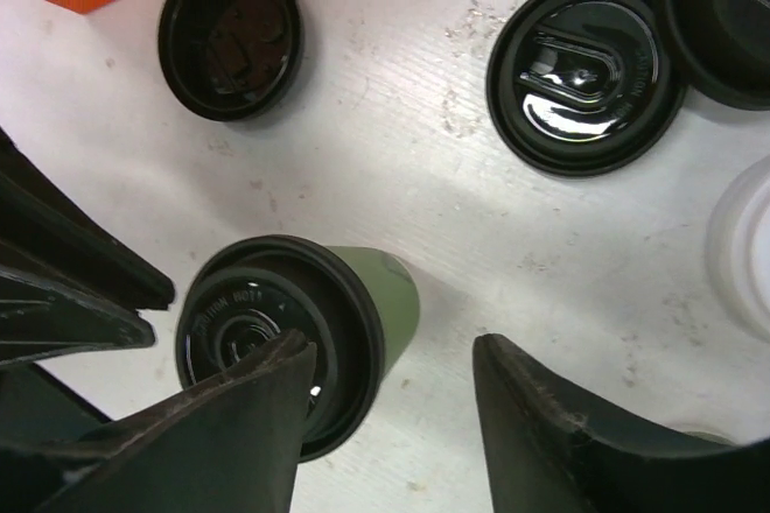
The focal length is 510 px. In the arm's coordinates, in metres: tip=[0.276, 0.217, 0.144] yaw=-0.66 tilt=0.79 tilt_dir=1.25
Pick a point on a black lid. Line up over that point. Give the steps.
Black lid: pixel (228, 40)
Going straight down, the gripper lands at: (475, 279)
Gap right in the image ≈ -0.148 m
Gap up in the image ≈ 0.137 m
Image right, in the arm's axes = (cos(yaw), sin(yaw)) = (cos(-0.66), sin(-0.66)) = (0.790, -0.613)
Image up, in the arm's axes = (-sin(yaw), cos(yaw)) = (0.613, 0.790)
Move = gap right × image right + gap up × image up = -0.148 × (0.790, -0.613) + 0.137 × (0.613, 0.790) = (-0.033, 0.199) m
Target = tip + move = (0.276, 0.217) + (-0.033, 0.199) = (0.243, 0.416) m
Length of the move = √((-0.033)² + 0.199²) = 0.202 m
Lined up before the move (within 0.02 m)? 0.202 ≥ 0.02, so no
